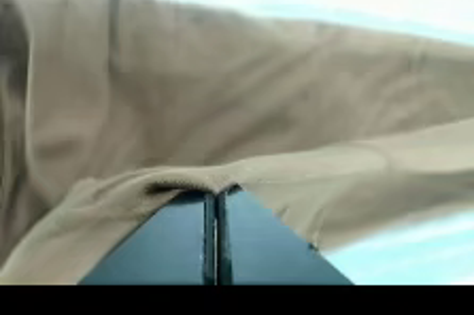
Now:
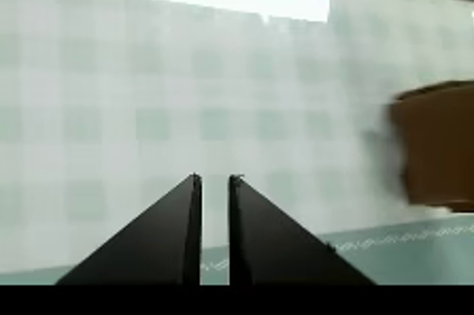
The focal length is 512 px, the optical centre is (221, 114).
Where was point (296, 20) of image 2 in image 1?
out of view
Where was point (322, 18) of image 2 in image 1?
out of view
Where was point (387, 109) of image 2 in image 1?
out of view
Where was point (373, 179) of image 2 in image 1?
out of view
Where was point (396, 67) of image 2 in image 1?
out of view
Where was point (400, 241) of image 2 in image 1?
out of view
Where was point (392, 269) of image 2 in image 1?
out of view
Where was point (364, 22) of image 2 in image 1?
out of view
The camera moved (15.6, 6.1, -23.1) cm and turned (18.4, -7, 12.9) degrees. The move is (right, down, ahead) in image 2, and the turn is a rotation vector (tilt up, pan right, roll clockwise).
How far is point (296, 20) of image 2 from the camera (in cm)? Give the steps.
Same point in image 1: out of view, so can't triangulate
Estimated depth ≈ 71.3 cm
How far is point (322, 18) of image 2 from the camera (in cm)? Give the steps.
Same point in image 1: out of view, so can't triangulate
Estimated depth ≈ 73.8 cm
